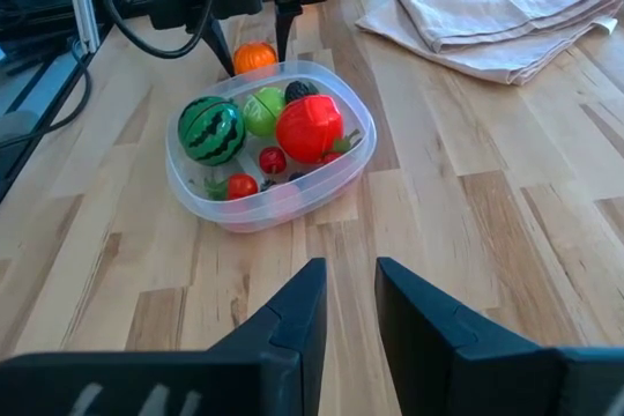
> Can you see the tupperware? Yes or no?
Yes.
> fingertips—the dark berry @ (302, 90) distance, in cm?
roughly 24.8 cm
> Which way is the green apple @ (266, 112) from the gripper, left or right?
Going by the photo, left.
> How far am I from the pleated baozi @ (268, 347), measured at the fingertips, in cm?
I'd need a view that shows the pleated baozi, and this one doesn't.
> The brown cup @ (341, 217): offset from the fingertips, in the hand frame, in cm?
I don't see any brown cup in this image.
